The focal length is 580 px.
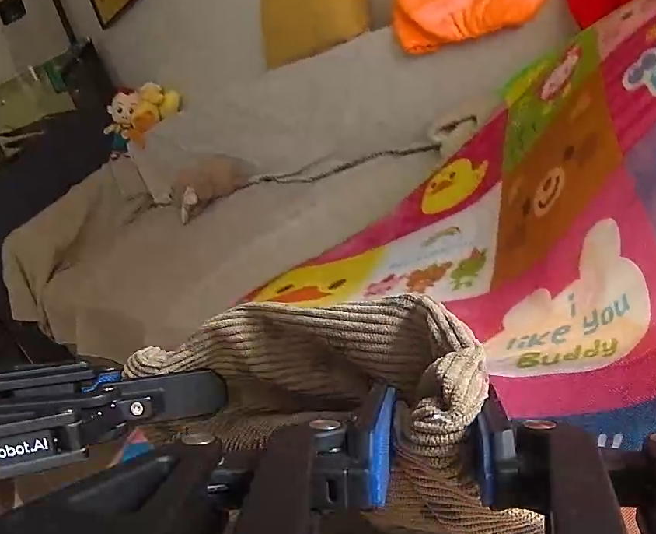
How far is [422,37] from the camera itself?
103.0cm

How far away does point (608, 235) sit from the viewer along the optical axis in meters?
0.392

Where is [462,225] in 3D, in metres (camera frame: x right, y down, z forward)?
(0.159, -0.050, 0.674)

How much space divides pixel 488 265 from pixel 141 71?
6.708 feet

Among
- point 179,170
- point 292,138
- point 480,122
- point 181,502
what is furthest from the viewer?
point 179,170

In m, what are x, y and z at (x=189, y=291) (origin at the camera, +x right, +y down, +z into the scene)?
(-0.274, 0.047, 1.116)

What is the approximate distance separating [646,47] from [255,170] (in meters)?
1.274

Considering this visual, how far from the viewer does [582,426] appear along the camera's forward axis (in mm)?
306

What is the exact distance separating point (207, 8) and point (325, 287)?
1.387m

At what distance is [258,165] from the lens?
1599 mm

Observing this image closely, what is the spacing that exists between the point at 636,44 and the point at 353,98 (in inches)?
33.51

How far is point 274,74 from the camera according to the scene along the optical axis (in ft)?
4.919

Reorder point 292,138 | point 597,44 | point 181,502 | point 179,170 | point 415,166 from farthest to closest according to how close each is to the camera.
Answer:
point 179,170 → point 292,138 → point 415,166 → point 597,44 → point 181,502

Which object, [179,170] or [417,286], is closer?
[417,286]

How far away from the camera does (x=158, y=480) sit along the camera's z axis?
0.087 m

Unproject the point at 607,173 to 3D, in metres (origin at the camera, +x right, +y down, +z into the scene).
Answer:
(0.216, -0.073, 0.410)

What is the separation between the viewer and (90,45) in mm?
2354

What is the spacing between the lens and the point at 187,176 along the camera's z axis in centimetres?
158.1

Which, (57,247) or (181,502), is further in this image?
(57,247)

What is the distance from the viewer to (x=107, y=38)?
2251mm

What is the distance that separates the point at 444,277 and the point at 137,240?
1269 mm

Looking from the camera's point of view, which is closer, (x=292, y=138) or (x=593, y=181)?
(x=593, y=181)

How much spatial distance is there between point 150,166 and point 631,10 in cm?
179.7
